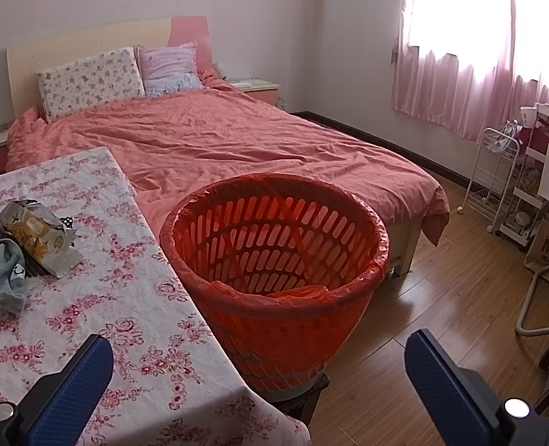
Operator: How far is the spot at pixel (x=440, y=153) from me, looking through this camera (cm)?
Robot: 242.5cm
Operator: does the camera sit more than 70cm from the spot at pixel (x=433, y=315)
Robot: yes
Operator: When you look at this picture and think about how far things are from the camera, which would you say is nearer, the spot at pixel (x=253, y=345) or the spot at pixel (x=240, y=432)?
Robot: the spot at pixel (x=240, y=432)
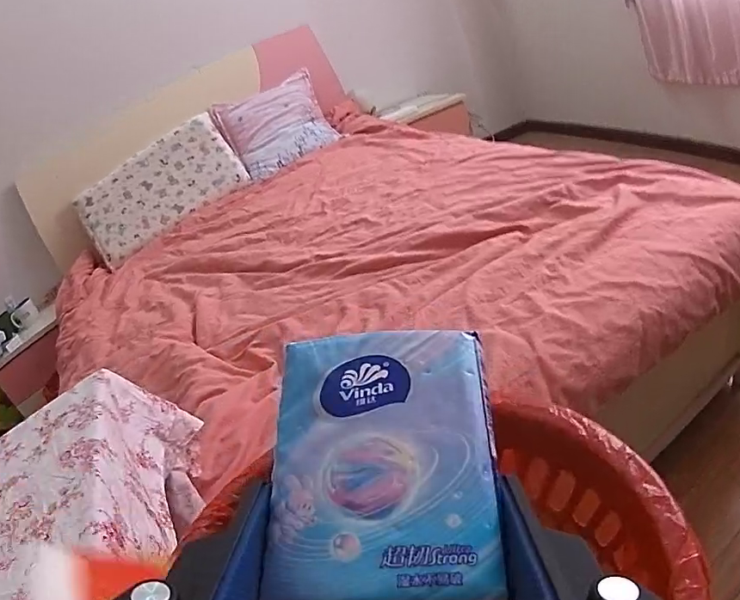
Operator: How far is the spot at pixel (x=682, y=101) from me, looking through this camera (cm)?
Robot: 201.1cm
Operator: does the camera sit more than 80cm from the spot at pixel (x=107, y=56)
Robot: yes
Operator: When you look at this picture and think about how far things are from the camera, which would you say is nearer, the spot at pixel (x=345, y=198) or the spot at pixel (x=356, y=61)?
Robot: the spot at pixel (x=345, y=198)
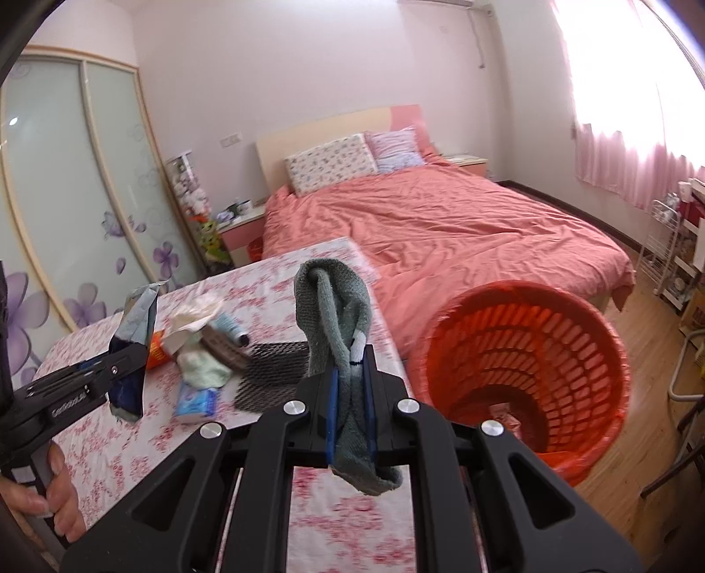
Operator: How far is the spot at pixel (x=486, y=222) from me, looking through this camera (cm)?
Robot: 102.0cm
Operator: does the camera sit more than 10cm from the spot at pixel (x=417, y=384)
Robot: yes
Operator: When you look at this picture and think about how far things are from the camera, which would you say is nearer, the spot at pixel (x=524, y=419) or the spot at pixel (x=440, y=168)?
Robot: the spot at pixel (x=524, y=419)
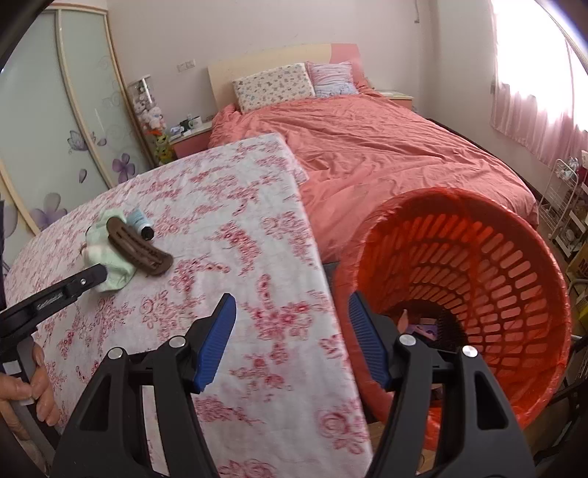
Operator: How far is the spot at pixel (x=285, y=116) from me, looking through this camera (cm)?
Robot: 139.0cm
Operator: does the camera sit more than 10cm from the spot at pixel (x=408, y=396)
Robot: no
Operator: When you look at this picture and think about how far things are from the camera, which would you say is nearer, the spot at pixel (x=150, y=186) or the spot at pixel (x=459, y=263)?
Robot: the spot at pixel (x=459, y=263)
